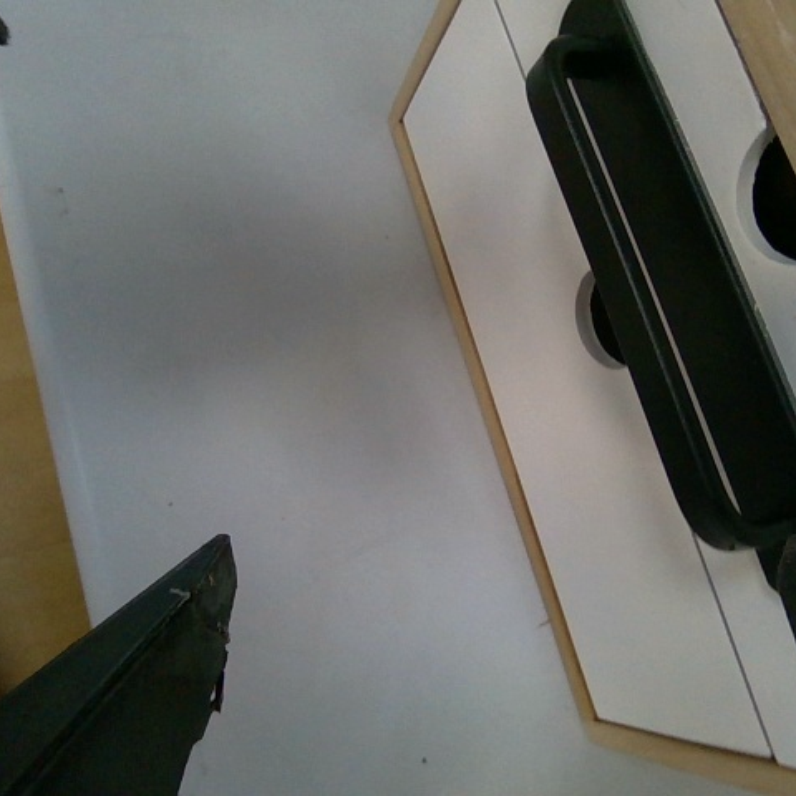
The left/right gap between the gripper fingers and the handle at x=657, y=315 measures 2 inches to the right.
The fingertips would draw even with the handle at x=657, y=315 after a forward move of 4 inches.
